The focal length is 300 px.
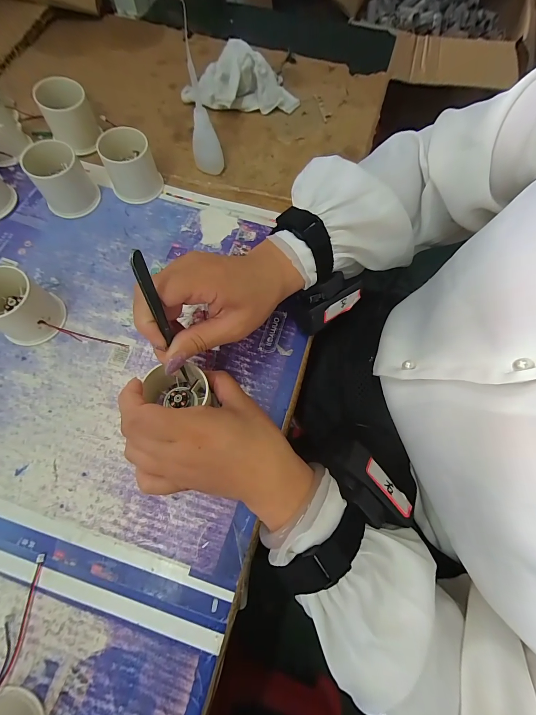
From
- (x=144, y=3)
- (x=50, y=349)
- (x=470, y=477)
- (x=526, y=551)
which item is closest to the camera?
(x=526, y=551)

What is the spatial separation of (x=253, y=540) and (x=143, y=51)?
0.650 meters

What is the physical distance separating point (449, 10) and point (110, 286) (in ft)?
5.683

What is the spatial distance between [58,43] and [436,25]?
1.347 meters

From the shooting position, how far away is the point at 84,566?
22.9 centimetres

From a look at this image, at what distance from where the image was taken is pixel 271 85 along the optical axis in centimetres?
38.9

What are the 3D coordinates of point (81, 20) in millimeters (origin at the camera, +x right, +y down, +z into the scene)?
(-284, -513, 462)

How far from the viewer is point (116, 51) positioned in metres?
0.437

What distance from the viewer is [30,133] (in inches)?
14.41

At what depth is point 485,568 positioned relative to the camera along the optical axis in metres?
0.180

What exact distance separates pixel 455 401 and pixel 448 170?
7.70 inches

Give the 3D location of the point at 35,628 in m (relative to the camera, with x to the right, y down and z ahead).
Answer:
(-0.166, 0.193, 0.216)

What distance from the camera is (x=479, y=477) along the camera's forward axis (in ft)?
0.584

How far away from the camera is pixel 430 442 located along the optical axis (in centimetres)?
21.0

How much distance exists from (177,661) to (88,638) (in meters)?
0.065

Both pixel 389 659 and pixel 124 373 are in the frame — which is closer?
pixel 389 659

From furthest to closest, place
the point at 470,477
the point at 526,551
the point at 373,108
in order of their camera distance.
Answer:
1. the point at 373,108
2. the point at 470,477
3. the point at 526,551

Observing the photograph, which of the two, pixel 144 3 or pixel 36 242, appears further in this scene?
pixel 144 3

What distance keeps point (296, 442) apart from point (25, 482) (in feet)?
0.761

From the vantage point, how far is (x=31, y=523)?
0.238 metres

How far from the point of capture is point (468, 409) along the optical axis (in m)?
0.196

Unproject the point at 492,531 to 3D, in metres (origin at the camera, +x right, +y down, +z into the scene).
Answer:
(0.126, 0.098, 0.171)

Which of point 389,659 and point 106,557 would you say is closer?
point 389,659
